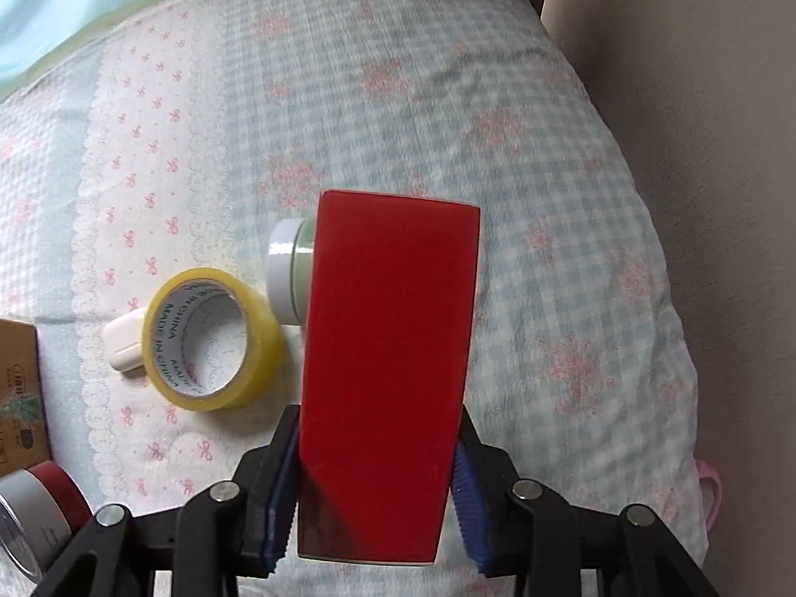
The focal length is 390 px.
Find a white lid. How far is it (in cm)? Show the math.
Position in the image: (283, 235)
Edge pixels: (282, 323), (285, 219)
Span in the image = sqrt((285 - 282)^2 + (323 - 219)^2) = 104 px
Real span ≈ 6.2 cm
Distance = focal length * real span / span in the image = 390 * 6.2 / 104 = 23.2 cm
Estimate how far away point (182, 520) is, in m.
0.063
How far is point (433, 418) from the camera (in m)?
0.093
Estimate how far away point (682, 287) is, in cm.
38.0
